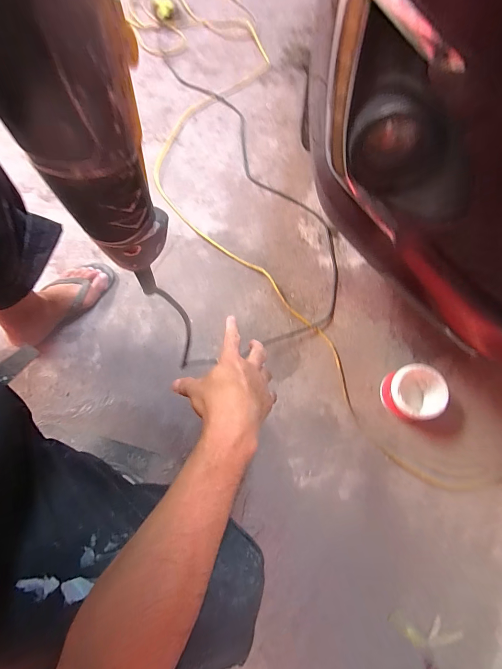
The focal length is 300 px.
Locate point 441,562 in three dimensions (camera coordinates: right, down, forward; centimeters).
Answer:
(37.5, 44.9, 59.9)

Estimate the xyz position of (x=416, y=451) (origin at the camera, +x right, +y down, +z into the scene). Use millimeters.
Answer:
(348, 246, 636)

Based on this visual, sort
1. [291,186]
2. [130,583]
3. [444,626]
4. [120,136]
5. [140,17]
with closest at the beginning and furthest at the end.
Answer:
[120,136] < [130,583] < [444,626] < [291,186] < [140,17]

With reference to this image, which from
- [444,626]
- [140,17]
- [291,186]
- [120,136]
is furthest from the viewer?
[140,17]

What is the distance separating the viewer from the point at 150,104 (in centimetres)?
92.7

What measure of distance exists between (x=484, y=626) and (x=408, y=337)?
562mm

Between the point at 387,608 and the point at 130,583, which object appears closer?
the point at 130,583

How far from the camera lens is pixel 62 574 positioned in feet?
0.937

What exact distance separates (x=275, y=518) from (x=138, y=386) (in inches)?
16.03

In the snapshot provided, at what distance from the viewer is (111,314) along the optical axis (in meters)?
0.741

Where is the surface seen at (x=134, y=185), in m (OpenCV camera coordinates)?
(-0.058, -0.075, 0.152)

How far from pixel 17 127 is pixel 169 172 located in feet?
2.751

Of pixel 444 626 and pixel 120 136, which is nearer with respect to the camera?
pixel 120 136

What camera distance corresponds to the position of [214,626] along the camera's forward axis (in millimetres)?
280

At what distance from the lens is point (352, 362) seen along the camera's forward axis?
705 millimetres

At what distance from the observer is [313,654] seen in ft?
1.738

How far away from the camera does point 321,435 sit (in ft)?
2.145

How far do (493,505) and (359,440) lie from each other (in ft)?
0.948

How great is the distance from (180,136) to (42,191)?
417 mm

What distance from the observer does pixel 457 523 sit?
2.020 ft

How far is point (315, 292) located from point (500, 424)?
0.490m

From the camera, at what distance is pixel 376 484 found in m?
0.631

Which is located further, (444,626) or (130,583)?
(444,626)
